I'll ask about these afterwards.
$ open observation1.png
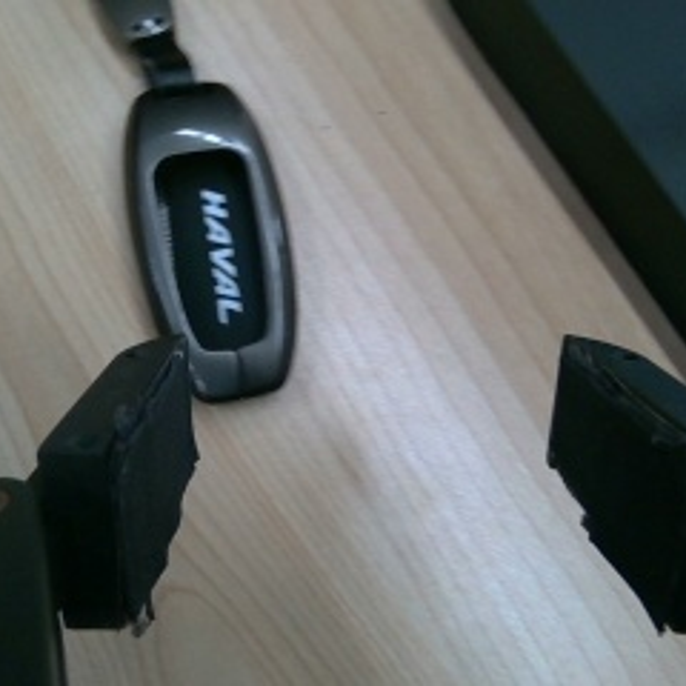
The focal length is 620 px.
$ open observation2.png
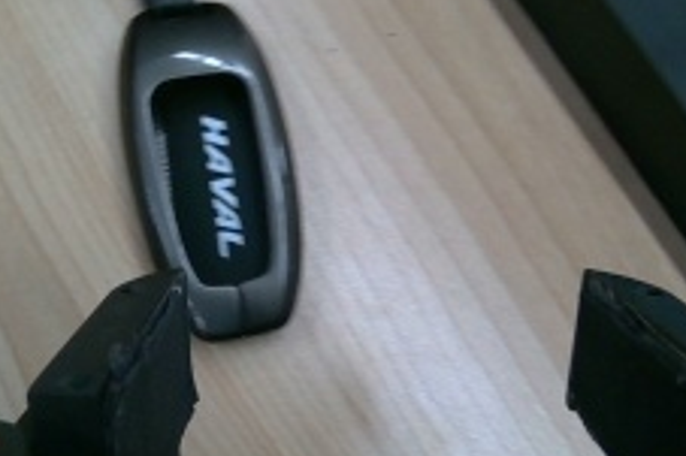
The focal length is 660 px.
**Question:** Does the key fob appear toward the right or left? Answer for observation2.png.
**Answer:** left

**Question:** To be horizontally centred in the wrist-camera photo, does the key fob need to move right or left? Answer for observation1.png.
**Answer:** right

